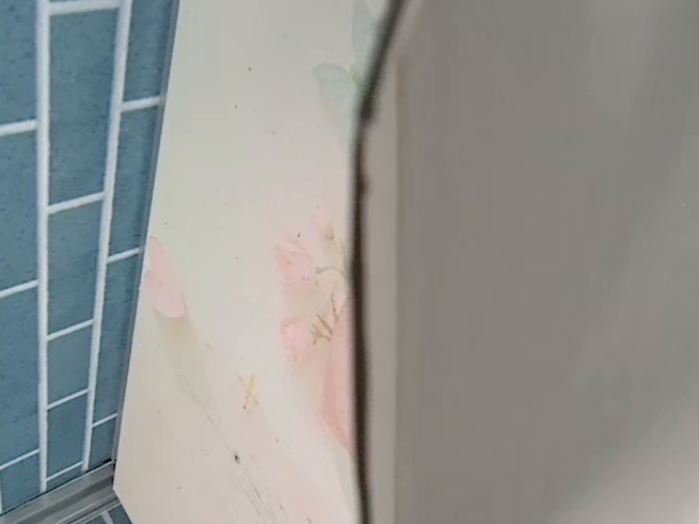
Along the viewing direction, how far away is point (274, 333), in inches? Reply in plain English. In camera coordinates, point (274, 333) has a depth of 14.4 in.
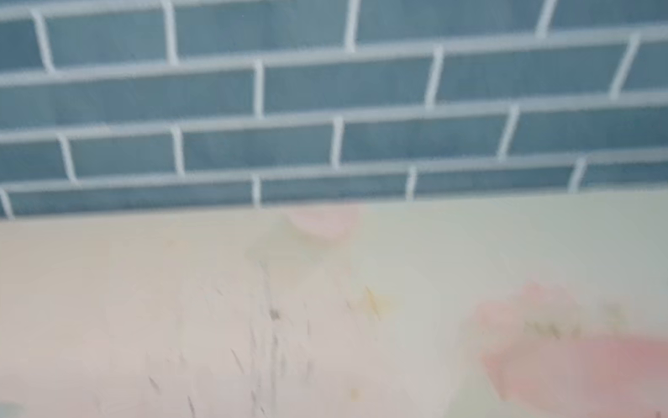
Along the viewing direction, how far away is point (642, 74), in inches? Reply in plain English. In camera coordinates, point (642, 74) has a depth of 20.1 in.
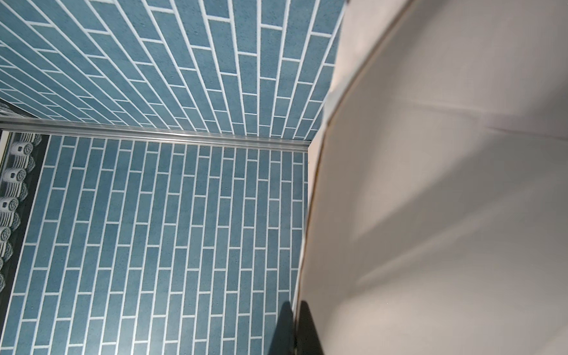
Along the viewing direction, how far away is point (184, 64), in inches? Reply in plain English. In camera coordinates, point (184, 64) has a depth of 17.8 in.
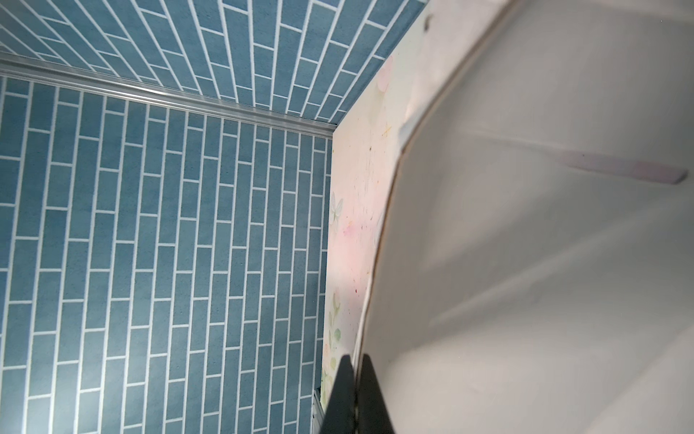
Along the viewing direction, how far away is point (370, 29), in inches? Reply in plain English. In camera coordinates, point (370, 29) has a depth of 15.5 in.
